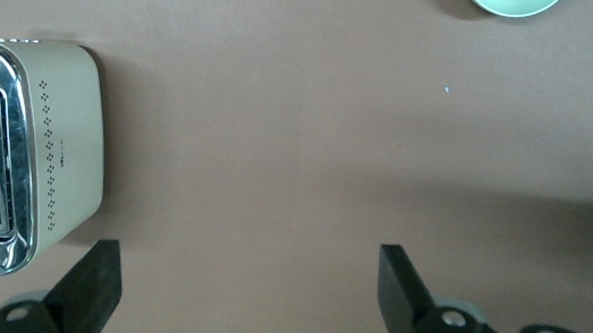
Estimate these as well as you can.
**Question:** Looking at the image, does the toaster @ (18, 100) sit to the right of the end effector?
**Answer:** No

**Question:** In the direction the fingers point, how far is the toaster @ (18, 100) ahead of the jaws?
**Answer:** 27.9 centimeters

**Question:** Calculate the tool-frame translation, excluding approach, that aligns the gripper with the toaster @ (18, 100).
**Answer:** Left by 25.1 centimeters, then up by 4.0 centimeters

